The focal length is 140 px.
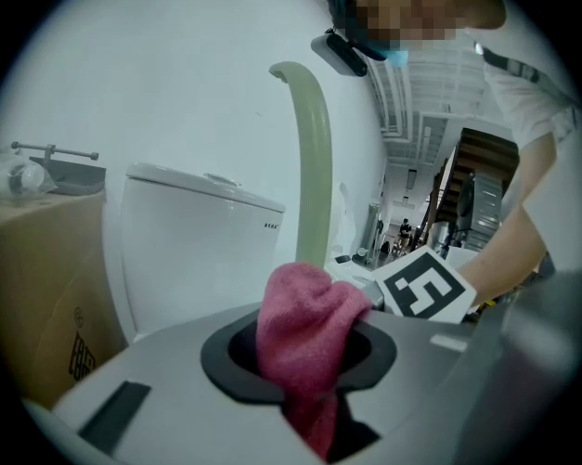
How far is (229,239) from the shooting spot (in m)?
0.293

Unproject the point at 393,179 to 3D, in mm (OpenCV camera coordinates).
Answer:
(3111, -1608, 3562)

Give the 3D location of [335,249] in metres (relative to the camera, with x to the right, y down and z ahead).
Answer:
(0.346, 0.130, 1.055)

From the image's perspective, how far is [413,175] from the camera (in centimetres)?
280.2

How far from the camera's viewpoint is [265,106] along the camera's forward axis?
1.484ft

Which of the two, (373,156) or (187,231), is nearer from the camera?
(187,231)

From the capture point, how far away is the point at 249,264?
0.355 meters

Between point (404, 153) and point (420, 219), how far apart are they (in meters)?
3.549

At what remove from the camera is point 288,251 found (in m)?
0.814

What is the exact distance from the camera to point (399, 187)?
381.5cm

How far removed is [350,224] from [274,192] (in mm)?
747

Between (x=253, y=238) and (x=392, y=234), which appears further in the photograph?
(x=392, y=234)

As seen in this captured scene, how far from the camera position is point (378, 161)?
1.991 metres

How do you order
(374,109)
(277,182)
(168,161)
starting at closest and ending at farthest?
1. (168,161)
2. (277,182)
3. (374,109)

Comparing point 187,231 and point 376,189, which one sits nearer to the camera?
point 187,231

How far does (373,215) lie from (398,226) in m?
4.439

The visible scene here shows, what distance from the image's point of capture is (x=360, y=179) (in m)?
1.475

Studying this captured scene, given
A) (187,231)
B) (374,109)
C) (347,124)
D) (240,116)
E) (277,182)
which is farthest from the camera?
(374,109)

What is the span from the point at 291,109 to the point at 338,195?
647 millimetres

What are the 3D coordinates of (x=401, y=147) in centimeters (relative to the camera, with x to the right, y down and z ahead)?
(227.8, -175.7, 216.7)

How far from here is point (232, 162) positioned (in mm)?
446

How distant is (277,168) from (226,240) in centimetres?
44.0

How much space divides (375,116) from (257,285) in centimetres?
253.5
